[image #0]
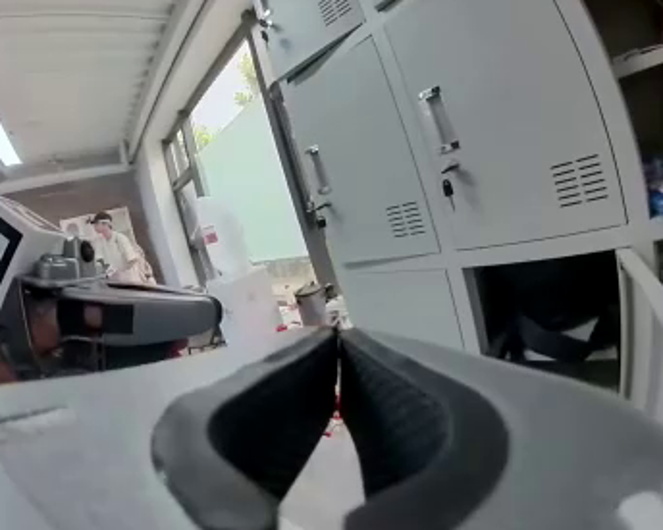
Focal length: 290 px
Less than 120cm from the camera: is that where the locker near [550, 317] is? Yes.
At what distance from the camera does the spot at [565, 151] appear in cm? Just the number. 31.1
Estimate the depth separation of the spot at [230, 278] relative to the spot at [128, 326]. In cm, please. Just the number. 148.7
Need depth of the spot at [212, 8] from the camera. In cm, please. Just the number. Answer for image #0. 143.4
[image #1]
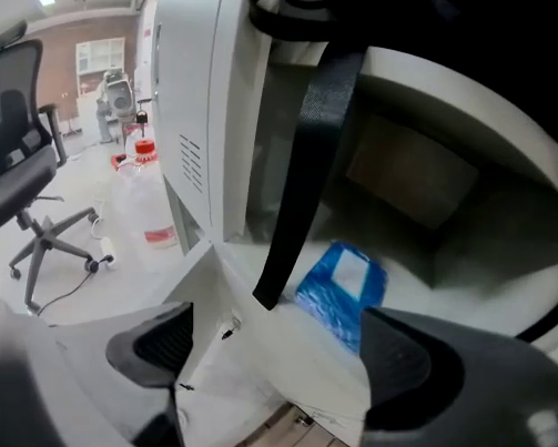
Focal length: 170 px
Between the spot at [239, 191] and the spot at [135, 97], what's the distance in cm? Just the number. 148.9
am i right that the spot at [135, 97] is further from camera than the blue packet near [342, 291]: Yes.
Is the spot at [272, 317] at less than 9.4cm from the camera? No.
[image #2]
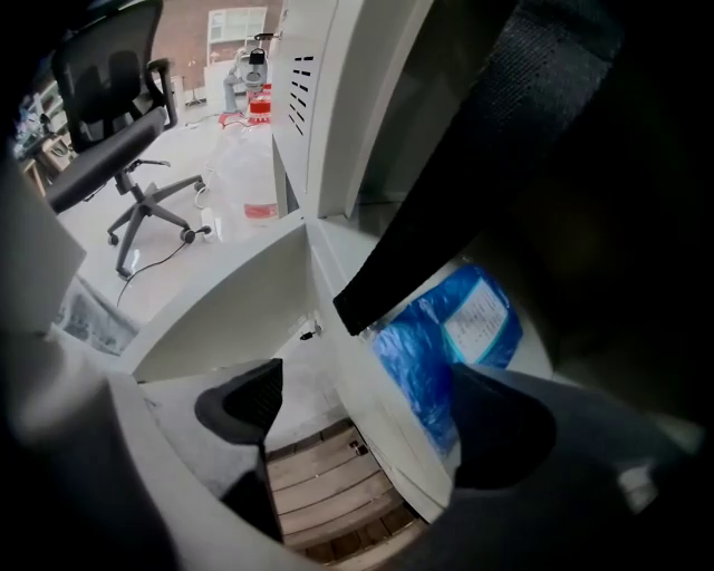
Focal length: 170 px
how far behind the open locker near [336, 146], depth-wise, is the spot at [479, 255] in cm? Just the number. 9.4
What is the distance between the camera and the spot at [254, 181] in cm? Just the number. 37.7
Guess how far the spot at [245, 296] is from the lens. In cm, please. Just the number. 16.1
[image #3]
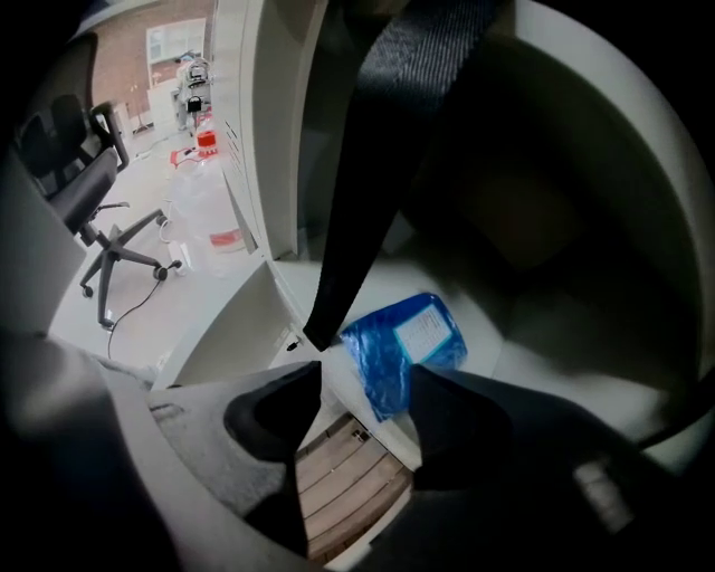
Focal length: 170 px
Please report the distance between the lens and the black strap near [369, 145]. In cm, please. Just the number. 4.7
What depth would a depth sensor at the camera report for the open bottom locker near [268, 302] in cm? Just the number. 25.6
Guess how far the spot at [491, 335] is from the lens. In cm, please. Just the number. 19.5
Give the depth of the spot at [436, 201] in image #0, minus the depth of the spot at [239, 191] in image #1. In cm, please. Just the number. 31.5
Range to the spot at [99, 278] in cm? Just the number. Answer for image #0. 21.1
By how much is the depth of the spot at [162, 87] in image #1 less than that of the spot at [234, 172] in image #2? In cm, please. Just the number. 15.3
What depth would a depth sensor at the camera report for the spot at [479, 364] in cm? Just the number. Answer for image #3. 17.0
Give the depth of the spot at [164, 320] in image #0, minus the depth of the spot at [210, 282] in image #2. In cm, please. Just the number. 7.1
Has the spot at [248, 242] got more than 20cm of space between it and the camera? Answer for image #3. Yes.
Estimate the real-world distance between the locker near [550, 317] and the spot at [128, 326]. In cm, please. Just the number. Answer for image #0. 64.8
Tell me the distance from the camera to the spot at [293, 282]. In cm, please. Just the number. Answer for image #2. 24.0
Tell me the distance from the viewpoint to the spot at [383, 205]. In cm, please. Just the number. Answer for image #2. 15.4
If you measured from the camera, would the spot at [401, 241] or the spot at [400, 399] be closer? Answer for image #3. spot at [400, 399]
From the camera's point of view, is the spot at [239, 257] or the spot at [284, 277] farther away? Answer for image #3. spot at [239, 257]
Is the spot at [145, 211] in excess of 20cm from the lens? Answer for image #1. Yes.
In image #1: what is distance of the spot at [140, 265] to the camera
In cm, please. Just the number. 61.3
